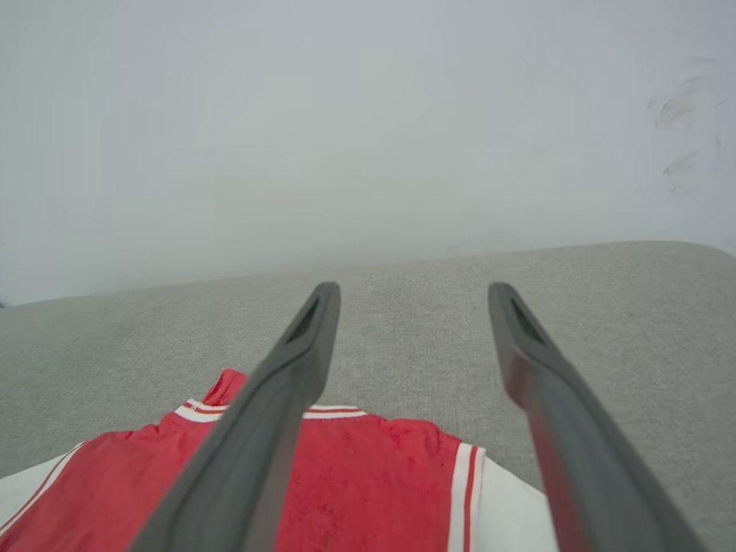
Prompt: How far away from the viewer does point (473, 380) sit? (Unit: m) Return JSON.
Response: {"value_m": 0.279}

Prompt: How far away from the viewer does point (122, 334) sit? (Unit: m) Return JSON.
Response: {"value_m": 0.442}

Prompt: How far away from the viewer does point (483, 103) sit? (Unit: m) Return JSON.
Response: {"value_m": 0.509}

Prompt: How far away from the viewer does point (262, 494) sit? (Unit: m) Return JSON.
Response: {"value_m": 0.063}

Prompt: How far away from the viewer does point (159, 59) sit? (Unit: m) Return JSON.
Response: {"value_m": 0.551}

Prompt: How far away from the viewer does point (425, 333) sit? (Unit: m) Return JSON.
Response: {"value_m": 0.332}

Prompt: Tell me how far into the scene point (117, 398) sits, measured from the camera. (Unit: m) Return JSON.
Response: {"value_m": 0.347}

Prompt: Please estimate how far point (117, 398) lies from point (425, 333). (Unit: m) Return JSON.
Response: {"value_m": 0.278}

